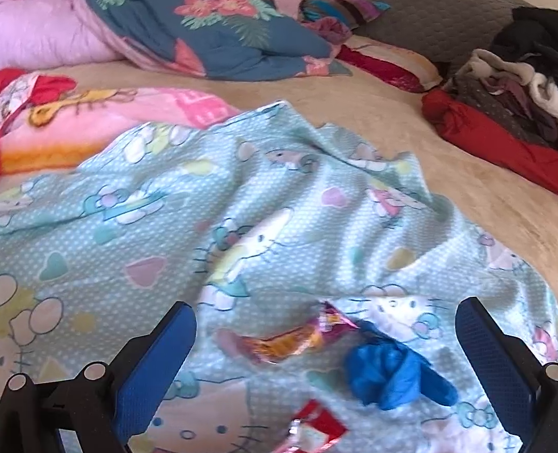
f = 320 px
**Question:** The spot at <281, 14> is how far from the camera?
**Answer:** Around 29.1 inches

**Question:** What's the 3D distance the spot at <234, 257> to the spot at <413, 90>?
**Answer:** Around 40.7 inches

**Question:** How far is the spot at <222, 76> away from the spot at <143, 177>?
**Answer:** Around 18.8 inches

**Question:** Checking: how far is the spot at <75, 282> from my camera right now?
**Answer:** Around 8.7 inches

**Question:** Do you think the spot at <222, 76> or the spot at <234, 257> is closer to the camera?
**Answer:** The spot at <234, 257>

